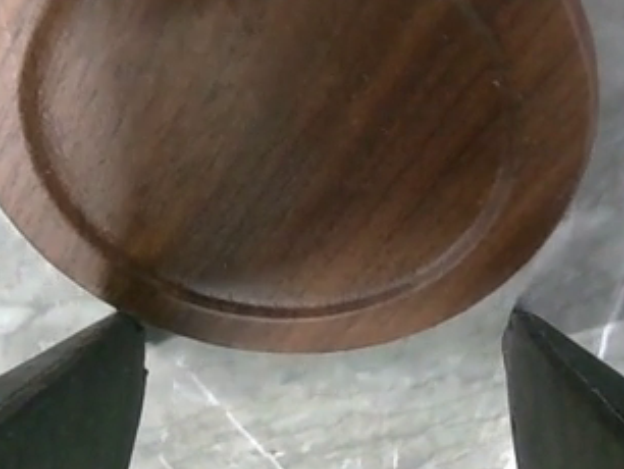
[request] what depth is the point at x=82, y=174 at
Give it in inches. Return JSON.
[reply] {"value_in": 4.8}
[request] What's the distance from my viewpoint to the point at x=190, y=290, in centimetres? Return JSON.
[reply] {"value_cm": 13.7}
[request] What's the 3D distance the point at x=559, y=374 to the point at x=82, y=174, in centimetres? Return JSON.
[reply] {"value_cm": 7.5}
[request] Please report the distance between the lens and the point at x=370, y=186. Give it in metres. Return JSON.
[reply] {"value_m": 0.120}
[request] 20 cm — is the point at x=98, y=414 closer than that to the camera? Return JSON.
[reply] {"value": true}
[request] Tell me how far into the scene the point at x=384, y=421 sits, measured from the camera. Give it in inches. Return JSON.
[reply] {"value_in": 6.6}
